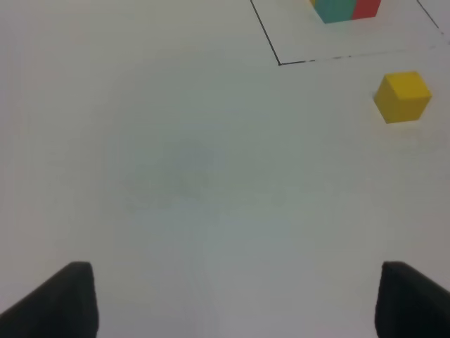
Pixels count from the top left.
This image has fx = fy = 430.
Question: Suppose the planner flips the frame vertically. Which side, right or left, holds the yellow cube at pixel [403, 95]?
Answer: right

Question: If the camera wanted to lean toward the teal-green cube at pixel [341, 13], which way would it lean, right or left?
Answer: right

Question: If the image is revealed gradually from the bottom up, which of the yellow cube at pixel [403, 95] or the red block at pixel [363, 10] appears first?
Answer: the yellow cube

